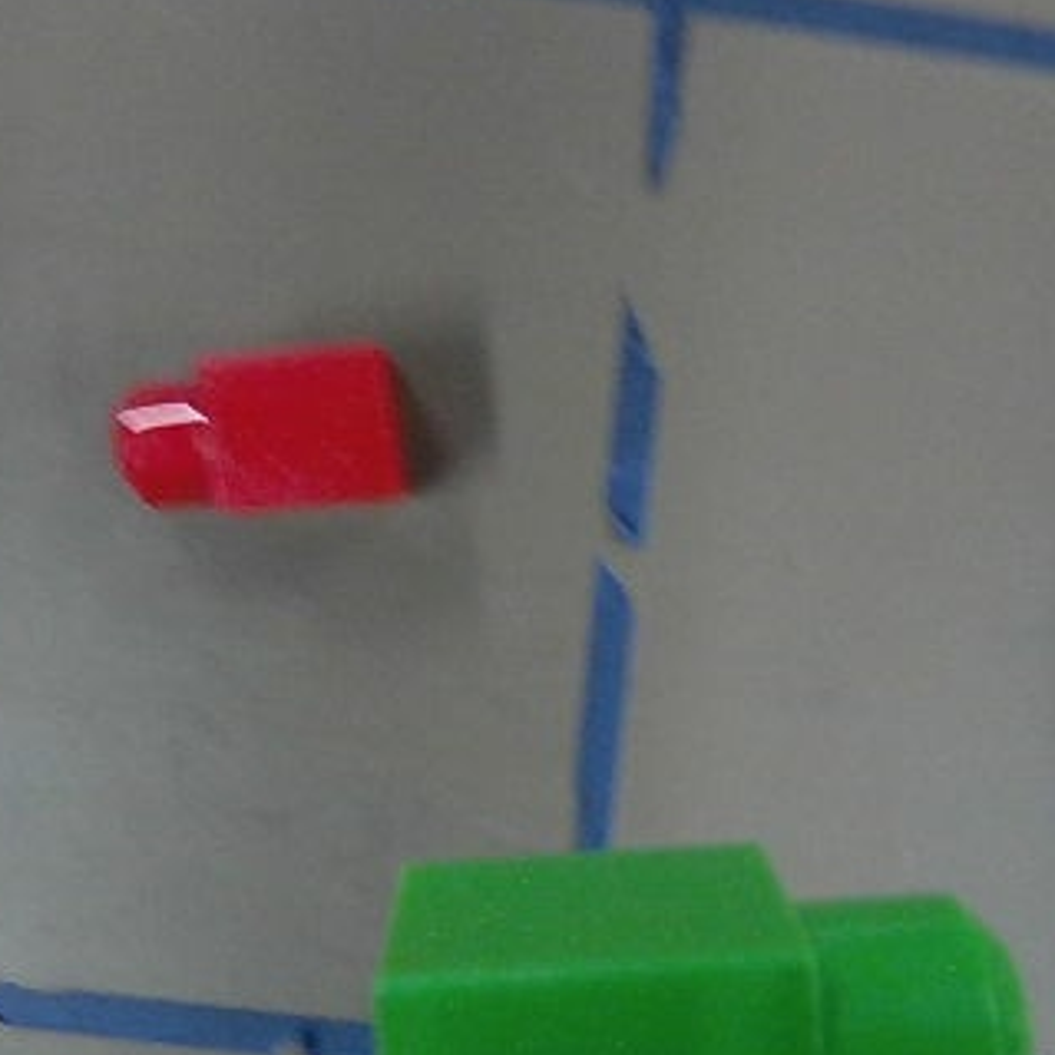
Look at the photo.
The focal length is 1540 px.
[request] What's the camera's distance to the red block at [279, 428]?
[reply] 0.306 m
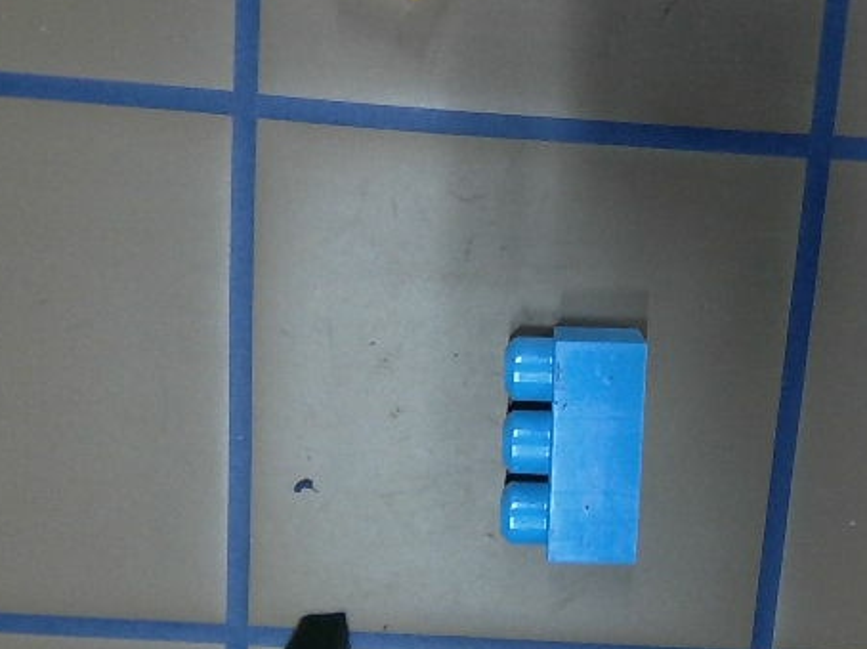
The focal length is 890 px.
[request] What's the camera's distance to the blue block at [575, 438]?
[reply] 0.360 m
